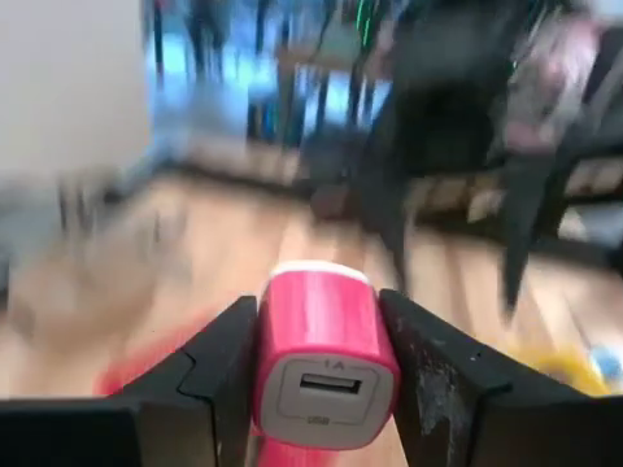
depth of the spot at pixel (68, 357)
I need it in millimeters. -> 380 mm.
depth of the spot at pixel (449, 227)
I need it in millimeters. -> 699 mm.
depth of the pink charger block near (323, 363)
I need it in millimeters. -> 83 mm.
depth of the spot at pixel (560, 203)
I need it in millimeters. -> 229 mm.
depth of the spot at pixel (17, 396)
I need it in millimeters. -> 339 mm.
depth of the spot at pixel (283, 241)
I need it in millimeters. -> 605 mm.
